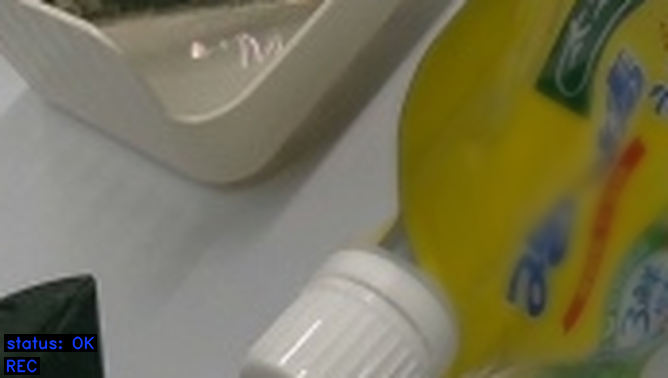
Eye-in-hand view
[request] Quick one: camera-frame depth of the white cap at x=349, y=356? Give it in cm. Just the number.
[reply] 9.7
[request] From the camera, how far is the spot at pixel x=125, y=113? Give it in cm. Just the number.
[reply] 30.8
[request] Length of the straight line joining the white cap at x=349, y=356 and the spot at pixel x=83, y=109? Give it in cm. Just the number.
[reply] 26.7
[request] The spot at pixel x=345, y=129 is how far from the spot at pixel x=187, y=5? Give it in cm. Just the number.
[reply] 8.1
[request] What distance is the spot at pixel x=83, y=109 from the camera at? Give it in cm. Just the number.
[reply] 33.9
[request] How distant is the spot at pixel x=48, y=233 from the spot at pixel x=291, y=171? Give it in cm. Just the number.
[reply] 10.0
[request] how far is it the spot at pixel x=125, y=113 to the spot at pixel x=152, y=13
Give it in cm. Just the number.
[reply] 5.6
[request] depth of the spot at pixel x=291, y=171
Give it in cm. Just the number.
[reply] 32.9
